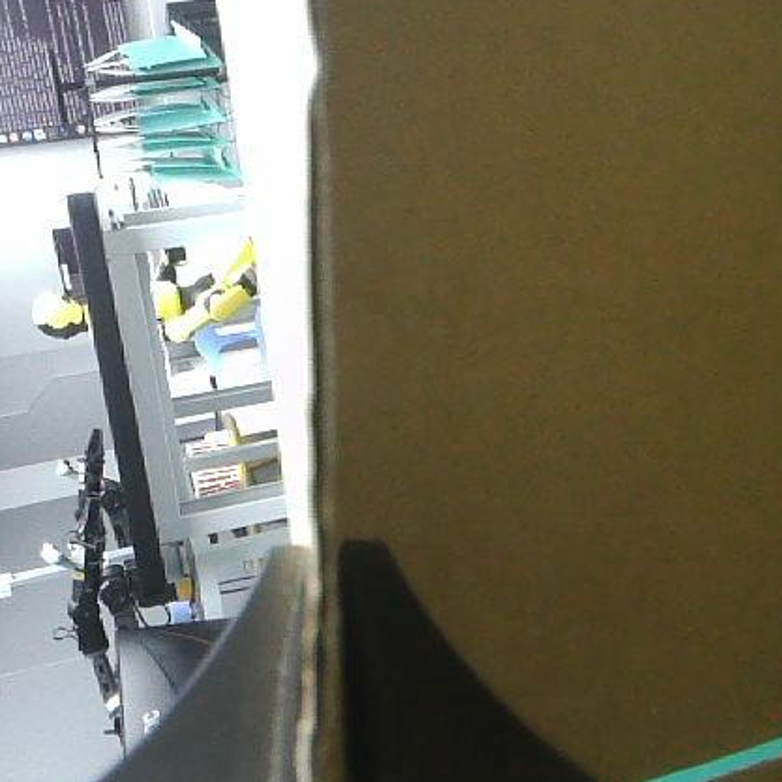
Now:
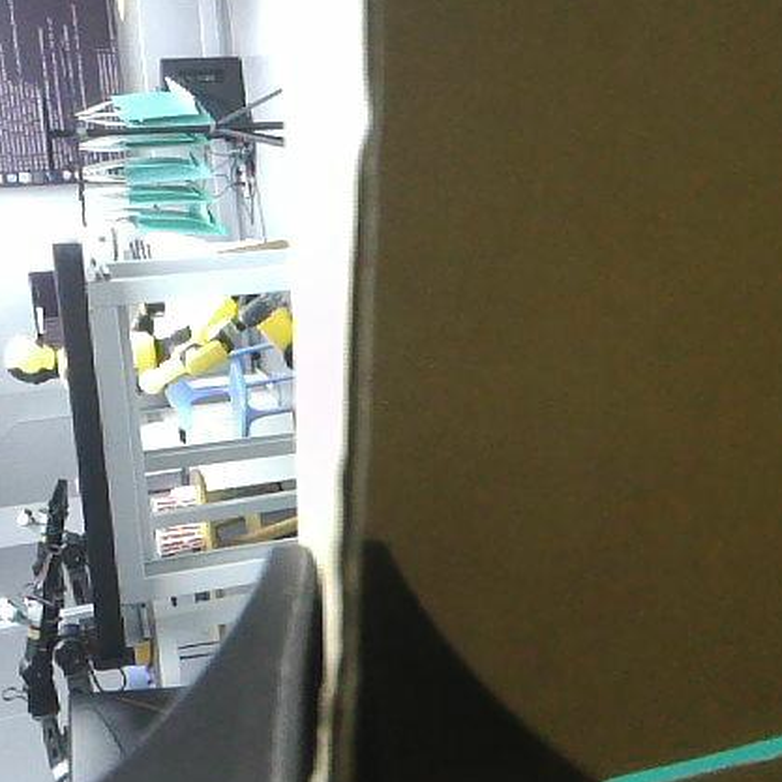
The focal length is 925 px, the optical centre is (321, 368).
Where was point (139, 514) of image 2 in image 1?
[172, 459]
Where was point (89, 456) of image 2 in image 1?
[118, 407]
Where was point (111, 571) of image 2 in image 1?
[148, 513]
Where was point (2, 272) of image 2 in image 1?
[24, 230]
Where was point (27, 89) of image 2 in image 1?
[35, 43]
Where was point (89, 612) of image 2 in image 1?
[130, 553]
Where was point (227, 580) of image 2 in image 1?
[265, 515]
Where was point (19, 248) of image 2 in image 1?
[38, 204]
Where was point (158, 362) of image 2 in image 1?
[183, 310]
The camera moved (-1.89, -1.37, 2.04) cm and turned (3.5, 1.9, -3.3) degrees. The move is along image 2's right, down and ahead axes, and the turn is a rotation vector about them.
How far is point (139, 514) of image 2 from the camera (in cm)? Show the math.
Match in image 1: (172, 459)
Lens distortion: small
Corrected for the turn = (172, 459) rotated by (-3.5, -1.9, 3.3) degrees = (132, 507)
Disparity in x = 132 − 139 = -7 px, too small to triangulate
Depth by eye ≈ 182.7 cm
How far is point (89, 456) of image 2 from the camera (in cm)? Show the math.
Match in image 1: (118, 407)
Lens distortion: small
Corrected for the turn = (118, 407) rotated by (-3.5, -1.9, 3.3) degrees = (81, 452)
Disparity in x = 81 − 89 = -8 px, too small to triangulate
Depth by eye ≈ 177.2 cm
